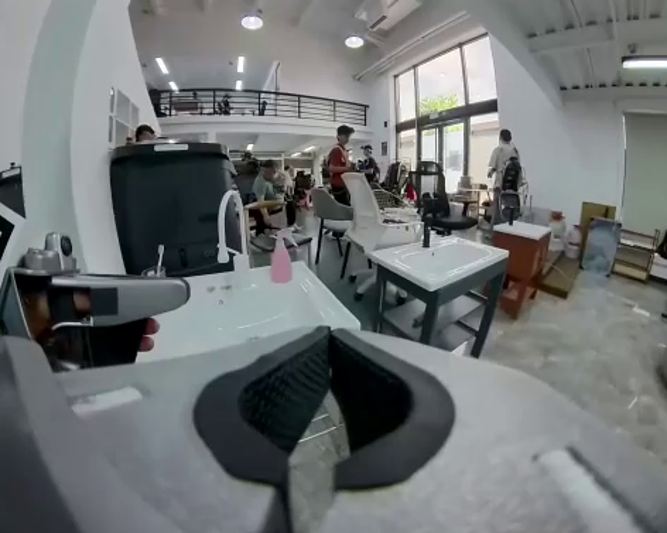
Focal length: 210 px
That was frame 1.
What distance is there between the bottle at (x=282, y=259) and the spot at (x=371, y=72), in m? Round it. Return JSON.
{"answer_m": 7.7}

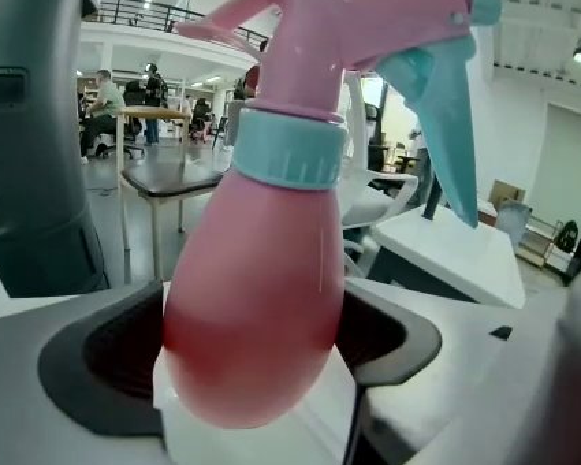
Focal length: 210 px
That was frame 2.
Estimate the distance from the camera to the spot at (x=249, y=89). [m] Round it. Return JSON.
{"answer_m": 1.7}

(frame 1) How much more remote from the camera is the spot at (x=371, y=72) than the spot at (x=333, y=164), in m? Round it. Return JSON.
{"answer_m": 2.6}

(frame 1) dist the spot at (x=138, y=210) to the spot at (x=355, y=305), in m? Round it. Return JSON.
{"answer_m": 1.4}

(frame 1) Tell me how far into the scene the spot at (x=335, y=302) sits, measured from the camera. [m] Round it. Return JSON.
{"answer_m": 0.7}

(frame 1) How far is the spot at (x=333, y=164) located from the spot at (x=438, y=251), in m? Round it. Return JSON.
{"answer_m": 2.0}

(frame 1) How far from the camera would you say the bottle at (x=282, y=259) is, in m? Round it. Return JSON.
{"answer_m": 0.8}

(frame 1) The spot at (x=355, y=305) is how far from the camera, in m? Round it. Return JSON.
{"answer_m": 1.5}

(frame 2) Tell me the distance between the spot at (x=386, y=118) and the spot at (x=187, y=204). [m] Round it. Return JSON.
{"answer_m": 4.9}

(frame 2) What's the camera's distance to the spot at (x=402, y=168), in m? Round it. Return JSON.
{"answer_m": 2.0}

